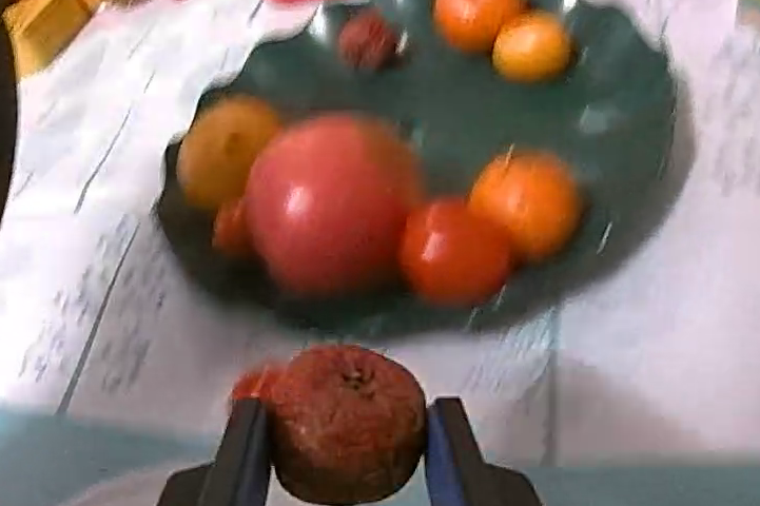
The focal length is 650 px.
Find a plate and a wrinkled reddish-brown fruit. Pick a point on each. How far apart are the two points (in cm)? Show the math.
Plate: pixel (609, 114), depth ≈ 25.4 cm
Wrinkled reddish-brown fruit: pixel (346, 409), depth ≈ 11.1 cm
Offset in the image plane ≈ 14.1 cm
Depth offset = 25.4 − 11.1 = 14.3 cm
Total distance = √(offset in the image plane² + depth offset²) = √(14.1² + 14.3²) = 20.1 cm
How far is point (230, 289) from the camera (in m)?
0.24
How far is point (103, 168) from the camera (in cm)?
38.7
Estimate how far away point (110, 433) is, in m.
0.25
